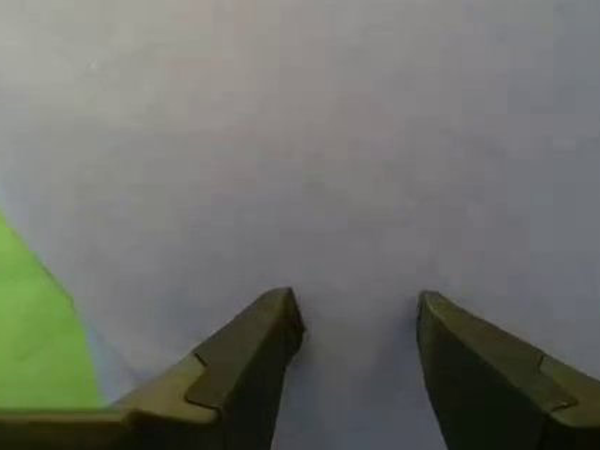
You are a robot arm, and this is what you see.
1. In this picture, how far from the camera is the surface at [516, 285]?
The surface at [516, 285] sits about 11.3 cm away.
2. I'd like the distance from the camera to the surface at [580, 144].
Estimated at 11.9 cm.
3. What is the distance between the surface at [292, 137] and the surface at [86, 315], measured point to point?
Around 6.3 cm.
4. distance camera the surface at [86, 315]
Its depth is about 10.4 cm.
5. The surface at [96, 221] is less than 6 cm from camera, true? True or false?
False
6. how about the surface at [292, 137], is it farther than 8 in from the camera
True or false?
False
